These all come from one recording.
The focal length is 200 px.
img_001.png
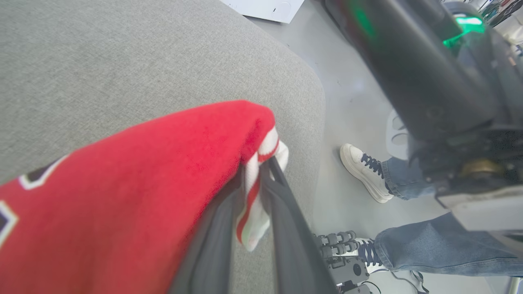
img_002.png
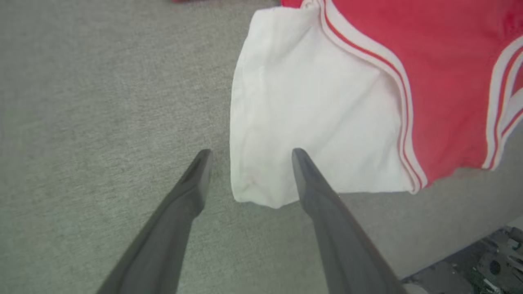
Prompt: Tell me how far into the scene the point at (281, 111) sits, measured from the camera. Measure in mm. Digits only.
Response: 136

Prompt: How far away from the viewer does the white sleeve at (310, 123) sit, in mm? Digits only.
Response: 136

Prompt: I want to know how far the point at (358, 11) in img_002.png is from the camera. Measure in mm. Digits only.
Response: 145

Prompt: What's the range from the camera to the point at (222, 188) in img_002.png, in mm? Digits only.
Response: 135

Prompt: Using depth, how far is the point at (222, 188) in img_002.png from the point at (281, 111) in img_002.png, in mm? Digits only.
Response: 66

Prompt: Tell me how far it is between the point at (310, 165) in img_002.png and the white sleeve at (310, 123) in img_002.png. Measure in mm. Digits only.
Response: 52

